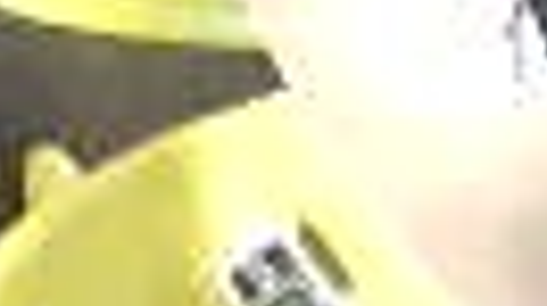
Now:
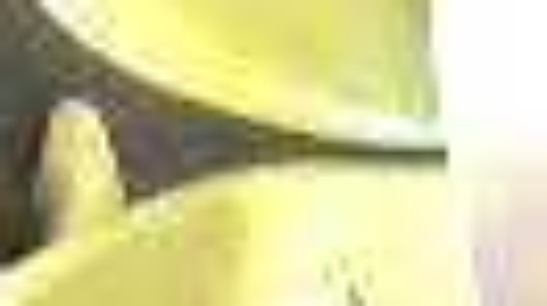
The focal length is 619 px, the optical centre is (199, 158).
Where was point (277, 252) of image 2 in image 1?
[223, 189]
